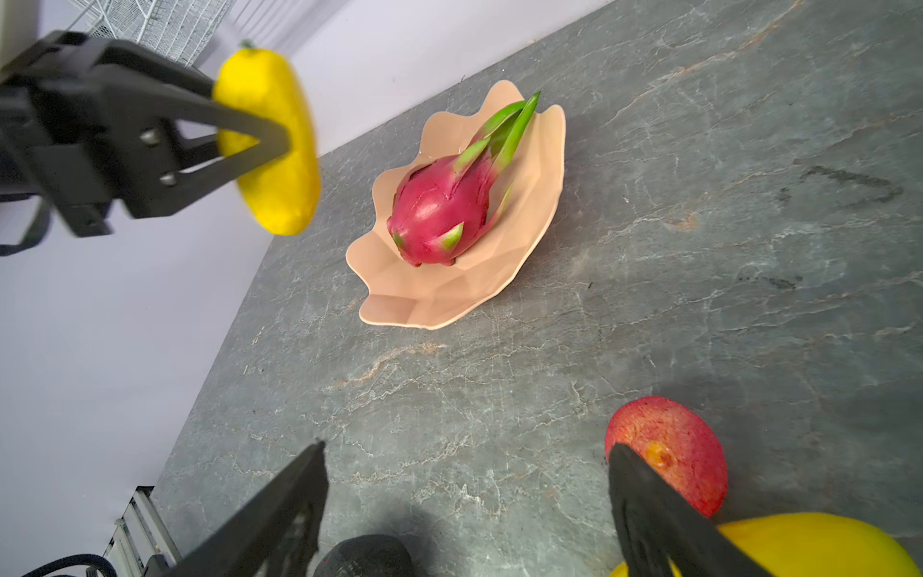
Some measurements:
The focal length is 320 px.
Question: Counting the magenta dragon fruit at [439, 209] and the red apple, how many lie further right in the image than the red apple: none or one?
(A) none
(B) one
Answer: A

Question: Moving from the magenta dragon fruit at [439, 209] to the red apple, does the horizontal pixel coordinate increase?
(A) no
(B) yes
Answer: B

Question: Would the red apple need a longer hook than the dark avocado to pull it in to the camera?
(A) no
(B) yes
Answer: A

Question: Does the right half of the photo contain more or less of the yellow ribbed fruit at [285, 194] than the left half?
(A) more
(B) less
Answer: B

